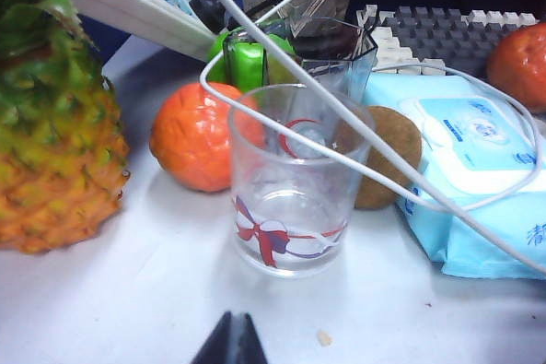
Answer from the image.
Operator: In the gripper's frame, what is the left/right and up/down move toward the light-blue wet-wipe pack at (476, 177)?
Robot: Move the gripper 13.6 centimeters to the right and 6.8 centimeters down.
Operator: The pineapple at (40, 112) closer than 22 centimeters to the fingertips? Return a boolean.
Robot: True
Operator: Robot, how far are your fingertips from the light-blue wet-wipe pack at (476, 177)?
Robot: Something like 22.5 centimeters.
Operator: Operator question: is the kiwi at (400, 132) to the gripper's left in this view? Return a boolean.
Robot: False
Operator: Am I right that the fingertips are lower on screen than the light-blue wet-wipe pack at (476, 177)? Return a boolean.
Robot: True.
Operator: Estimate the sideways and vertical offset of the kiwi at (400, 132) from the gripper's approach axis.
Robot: To center the kiwi at (400, 132) on the tool axis, the gripper moves 8.5 centimeters to the right and 3.9 centimeters down.
